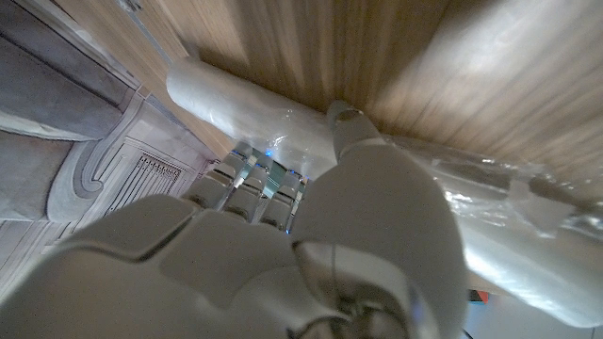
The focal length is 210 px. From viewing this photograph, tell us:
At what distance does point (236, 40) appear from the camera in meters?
0.146

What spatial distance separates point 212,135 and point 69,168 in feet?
0.957

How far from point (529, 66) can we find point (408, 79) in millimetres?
39

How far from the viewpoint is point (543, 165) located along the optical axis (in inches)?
3.64

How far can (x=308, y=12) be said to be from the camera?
0.322 ft

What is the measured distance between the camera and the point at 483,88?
0.082 meters

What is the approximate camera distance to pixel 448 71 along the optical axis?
0.084 metres

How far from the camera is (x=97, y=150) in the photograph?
47.2 centimetres

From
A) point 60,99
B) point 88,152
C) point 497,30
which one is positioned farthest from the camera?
point 88,152

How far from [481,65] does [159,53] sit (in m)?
0.317

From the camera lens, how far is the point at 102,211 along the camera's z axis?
53.5 cm

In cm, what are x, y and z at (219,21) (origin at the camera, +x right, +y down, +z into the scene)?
(-5.6, -9.6, 14.1)

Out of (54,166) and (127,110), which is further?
(127,110)

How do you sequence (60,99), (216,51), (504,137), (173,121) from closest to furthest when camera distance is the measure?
(504,137), (216,51), (60,99), (173,121)

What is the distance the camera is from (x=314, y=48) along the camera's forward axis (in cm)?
11.4

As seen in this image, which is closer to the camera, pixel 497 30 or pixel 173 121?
pixel 497 30

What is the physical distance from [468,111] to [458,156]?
0.075ft

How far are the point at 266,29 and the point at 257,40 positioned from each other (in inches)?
0.58

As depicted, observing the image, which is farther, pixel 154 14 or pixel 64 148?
pixel 64 148

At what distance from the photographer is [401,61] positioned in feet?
0.301

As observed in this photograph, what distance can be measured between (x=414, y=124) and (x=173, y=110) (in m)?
0.595

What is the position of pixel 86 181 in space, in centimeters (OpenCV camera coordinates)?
(-49.6, 1.0, 47.8)

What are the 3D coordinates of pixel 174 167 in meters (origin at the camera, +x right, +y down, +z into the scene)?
(-0.411, -0.028, 0.671)
